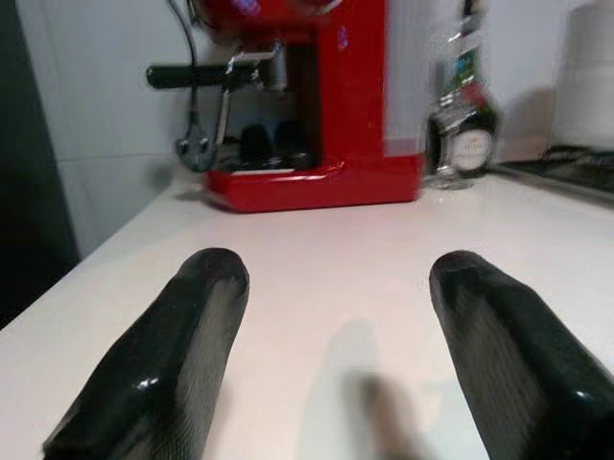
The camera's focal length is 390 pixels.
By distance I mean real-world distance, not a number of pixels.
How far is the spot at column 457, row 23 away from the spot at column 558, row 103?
about 17.2 centimetres
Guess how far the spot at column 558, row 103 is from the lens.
about 50.4 centimetres
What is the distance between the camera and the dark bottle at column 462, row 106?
about 49.5 centimetres
